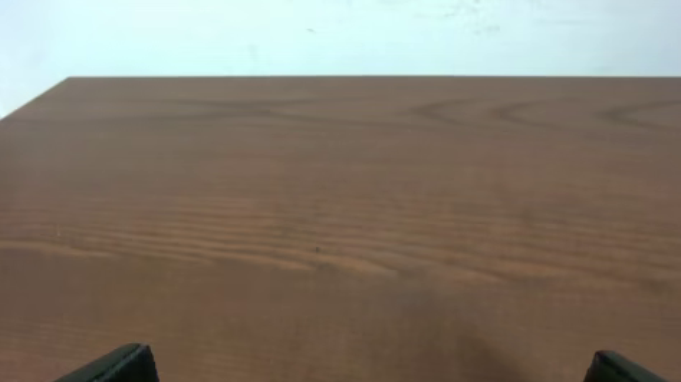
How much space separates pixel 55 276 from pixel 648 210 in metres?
0.459

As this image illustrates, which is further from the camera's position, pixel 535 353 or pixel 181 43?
pixel 181 43

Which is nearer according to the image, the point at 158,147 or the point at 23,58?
the point at 158,147

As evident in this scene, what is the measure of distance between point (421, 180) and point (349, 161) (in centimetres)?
7.5

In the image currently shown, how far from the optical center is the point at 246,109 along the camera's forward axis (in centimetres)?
56.1

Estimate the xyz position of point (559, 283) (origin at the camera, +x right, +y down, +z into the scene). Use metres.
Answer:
(0.147, 0.062, 0.302)

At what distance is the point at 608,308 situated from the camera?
0.925ft

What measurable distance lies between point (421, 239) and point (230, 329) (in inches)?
5.94

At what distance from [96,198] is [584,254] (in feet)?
1.361

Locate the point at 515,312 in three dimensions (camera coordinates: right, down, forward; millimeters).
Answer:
(111, 77, 287)

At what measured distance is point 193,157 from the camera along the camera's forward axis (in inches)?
19.03

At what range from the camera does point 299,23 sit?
2.009ft

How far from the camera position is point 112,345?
0.299m

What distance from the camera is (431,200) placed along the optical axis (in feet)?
1.273

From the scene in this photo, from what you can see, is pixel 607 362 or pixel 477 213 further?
pixel 477 213

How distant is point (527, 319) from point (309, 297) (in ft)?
0.464

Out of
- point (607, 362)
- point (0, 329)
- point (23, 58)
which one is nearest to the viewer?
point (607, 362)

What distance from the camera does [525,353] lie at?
0.860ft

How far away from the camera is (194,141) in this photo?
0.509 meters

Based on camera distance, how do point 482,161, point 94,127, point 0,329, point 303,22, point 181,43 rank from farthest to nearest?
point 181,43
point 303,22
point 94,127
point 482,161
point 0,329

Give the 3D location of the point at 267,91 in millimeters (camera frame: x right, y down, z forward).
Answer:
(-90, -126, 603)

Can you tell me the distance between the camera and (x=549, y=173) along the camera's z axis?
403mm

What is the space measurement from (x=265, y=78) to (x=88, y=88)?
25.0cm
